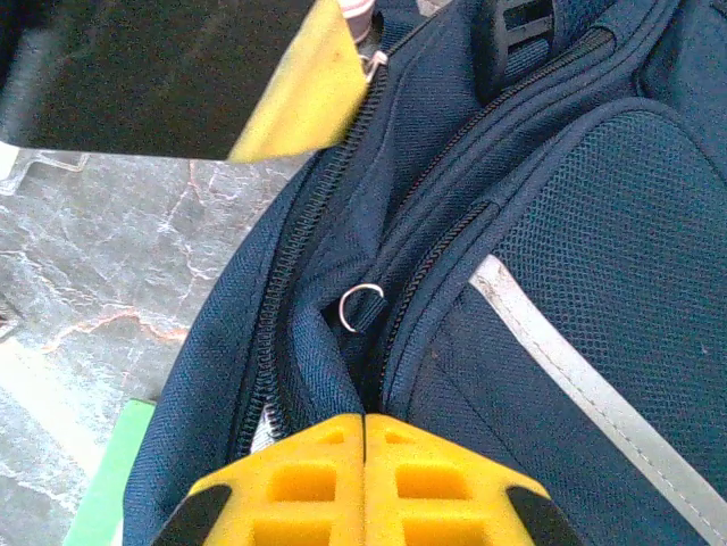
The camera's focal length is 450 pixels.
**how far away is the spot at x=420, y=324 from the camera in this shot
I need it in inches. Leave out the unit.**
4.6

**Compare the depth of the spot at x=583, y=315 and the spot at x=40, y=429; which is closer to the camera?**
spot at x=583, y=315

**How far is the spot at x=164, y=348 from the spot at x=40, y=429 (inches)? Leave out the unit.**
2.3

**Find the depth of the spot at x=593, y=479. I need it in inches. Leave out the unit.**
5.3

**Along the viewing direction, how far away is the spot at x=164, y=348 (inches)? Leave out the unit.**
7.8

